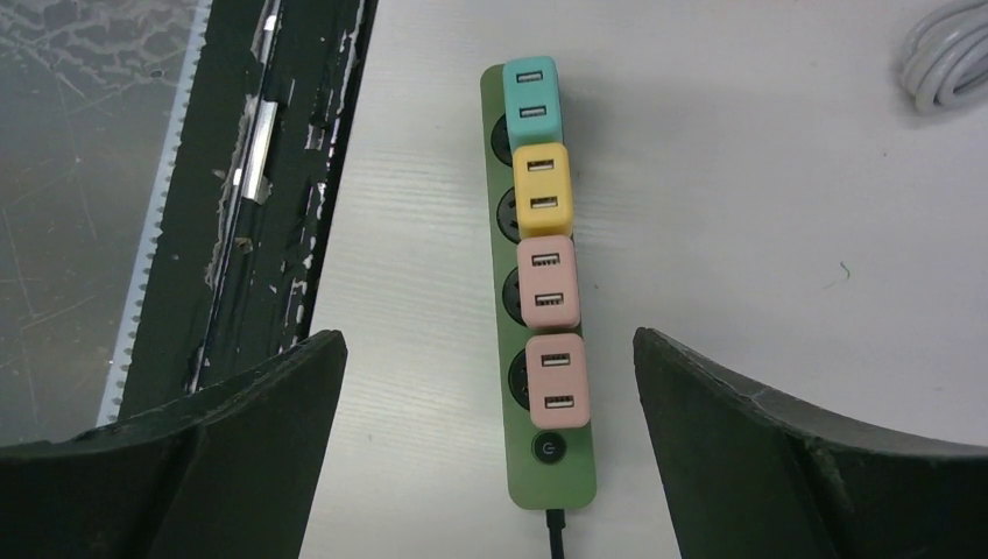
In image coordinates where y increases downward, which object has the smaller y value: the yellow plug or the green power strip?
The yellow plug

In standard image coordinates, where y grows downward, which of the green power strip or the yellow plug has the larger y value?
The green power strip

